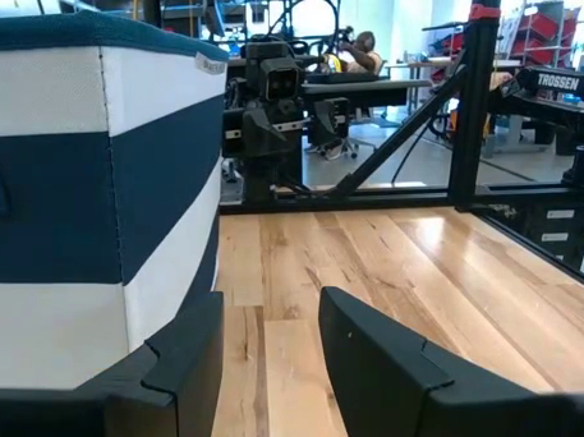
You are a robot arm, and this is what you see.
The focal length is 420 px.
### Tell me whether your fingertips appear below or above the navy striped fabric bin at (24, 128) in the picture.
below

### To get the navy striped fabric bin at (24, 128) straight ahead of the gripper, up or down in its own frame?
up

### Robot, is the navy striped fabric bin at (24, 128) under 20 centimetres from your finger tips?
yep

